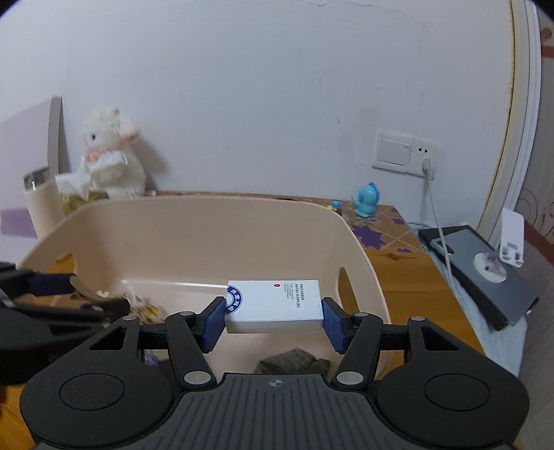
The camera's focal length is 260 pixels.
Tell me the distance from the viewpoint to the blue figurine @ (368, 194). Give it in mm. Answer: 486
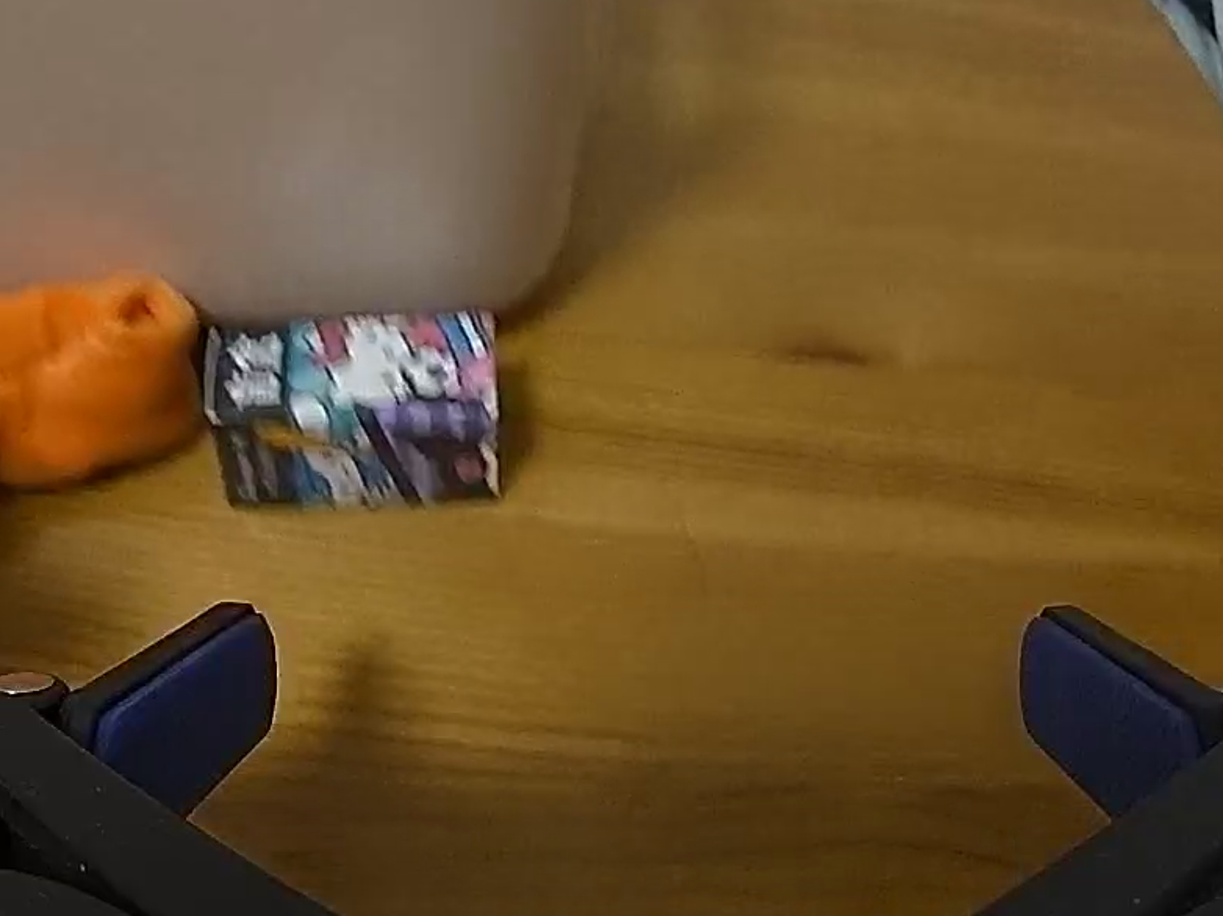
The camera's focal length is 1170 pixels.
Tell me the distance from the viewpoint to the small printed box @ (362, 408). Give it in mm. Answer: 193
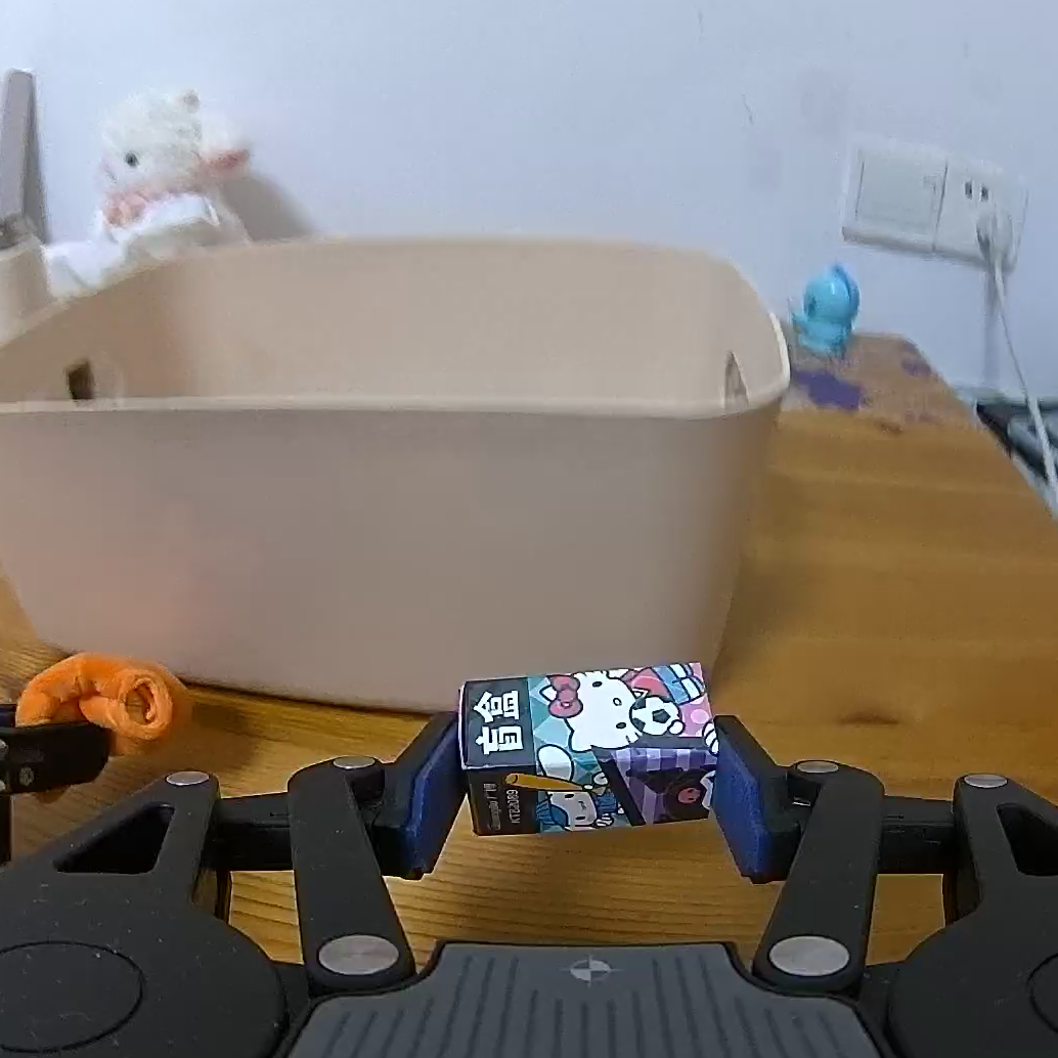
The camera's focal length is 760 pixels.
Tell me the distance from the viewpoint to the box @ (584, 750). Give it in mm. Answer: 122
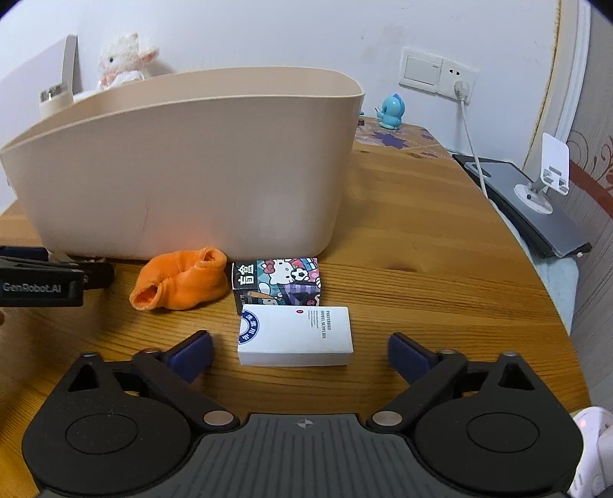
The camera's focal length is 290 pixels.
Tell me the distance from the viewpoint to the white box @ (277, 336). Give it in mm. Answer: 146
